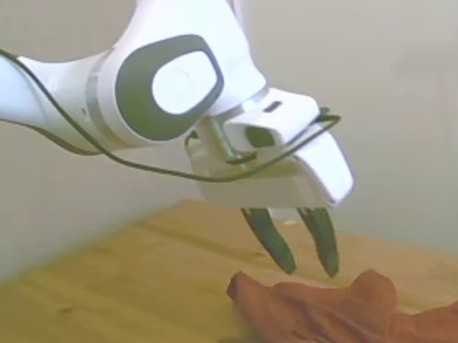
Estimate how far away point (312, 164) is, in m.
0.64
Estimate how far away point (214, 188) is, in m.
0.76
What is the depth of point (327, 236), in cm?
72.0
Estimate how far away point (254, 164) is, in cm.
70.1
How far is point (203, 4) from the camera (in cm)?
62.9
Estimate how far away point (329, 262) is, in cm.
72.6
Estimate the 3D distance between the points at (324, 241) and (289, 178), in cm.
9.1
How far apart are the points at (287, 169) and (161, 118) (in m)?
0.15
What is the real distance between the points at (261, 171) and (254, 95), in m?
0.09
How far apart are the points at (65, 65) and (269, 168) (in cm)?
22.8
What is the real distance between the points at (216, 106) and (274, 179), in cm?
10.2
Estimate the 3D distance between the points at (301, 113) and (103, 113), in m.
0.18
